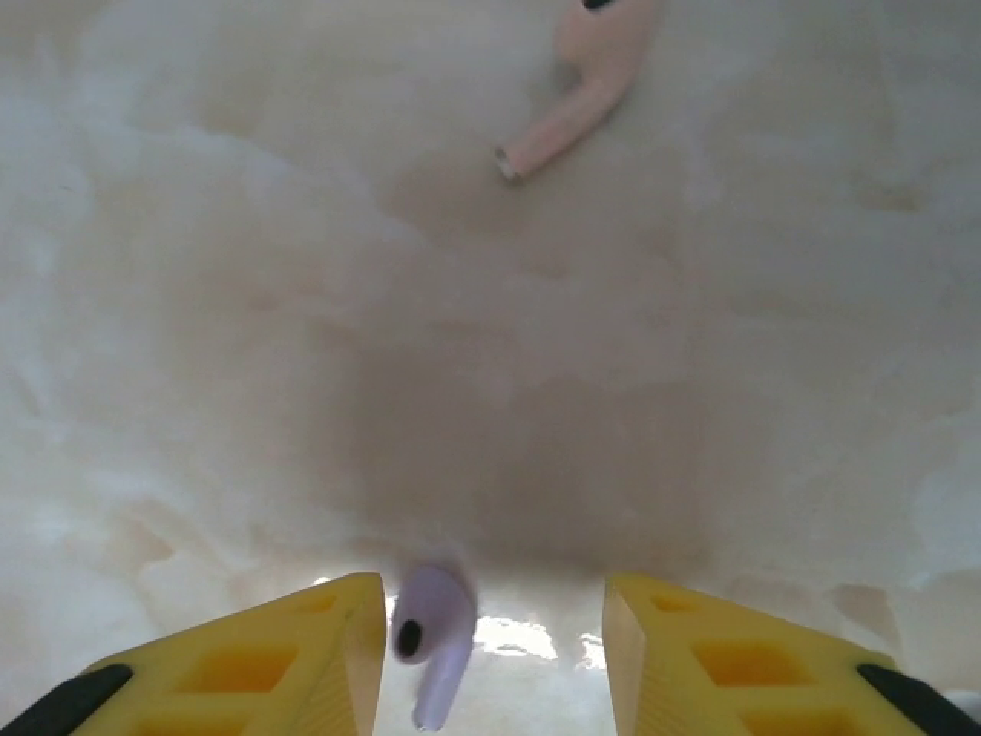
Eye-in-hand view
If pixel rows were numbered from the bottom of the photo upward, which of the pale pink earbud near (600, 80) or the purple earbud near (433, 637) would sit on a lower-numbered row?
the purple earbud
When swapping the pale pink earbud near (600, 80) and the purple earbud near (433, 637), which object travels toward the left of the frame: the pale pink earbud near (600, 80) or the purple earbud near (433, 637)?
the pale pink earbud
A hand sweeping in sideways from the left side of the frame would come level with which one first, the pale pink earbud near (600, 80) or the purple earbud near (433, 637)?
the purple earbud
